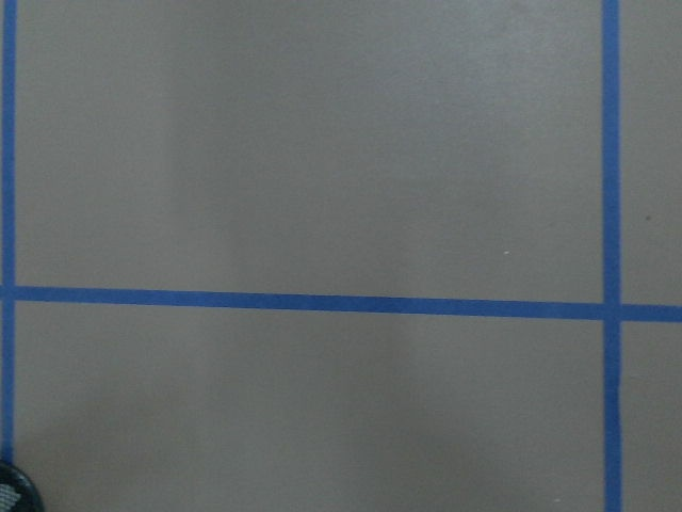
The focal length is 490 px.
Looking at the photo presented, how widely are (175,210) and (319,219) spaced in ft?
0.321

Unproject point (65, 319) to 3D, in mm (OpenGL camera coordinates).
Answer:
(-190, -45, -338)

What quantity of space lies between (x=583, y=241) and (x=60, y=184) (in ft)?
1.131

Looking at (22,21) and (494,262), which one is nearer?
(494,262)

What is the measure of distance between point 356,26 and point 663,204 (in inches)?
8.57

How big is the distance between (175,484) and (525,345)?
245 mm

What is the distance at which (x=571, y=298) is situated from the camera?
0.297 metres

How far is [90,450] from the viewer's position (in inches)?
13.17

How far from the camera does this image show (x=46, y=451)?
33.8cm

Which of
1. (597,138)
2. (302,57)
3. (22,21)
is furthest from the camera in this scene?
(22,21)

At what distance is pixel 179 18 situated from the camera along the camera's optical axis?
0.331 m

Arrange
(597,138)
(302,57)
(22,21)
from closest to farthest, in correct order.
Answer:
(597,138)
(302,57)
(22,21)

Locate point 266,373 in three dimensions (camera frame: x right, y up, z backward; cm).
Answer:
(-4.8, -7.8, -32.0)

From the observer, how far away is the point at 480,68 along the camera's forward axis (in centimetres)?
30.6

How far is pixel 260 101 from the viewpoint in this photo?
1.061ft

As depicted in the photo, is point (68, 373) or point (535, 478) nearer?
point (535, 478)

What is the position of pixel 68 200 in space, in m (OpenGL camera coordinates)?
(-0.187, 0.037, -0.338)

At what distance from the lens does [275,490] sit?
0.318m

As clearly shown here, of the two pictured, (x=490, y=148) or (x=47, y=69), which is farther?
(x=47, y=69)

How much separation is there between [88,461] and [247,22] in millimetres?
315

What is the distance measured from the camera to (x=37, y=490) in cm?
33.9

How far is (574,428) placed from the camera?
295 mm

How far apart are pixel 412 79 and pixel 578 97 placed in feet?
0.330
